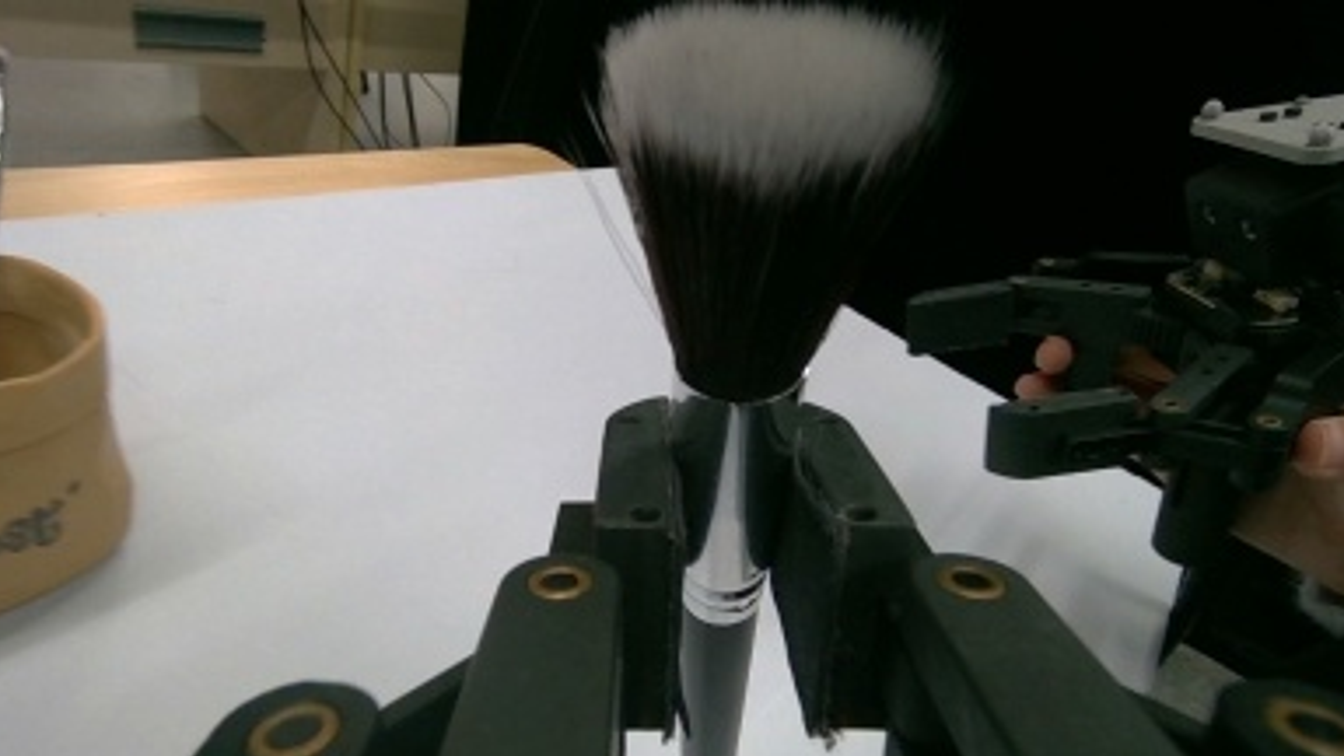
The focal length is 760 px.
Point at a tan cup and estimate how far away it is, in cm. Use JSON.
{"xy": [19, 491], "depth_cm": 18.9}
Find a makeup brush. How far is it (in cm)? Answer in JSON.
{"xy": [771, 96], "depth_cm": 6.6}
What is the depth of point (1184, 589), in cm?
38.3
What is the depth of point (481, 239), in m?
0.478
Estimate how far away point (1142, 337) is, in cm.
27.3
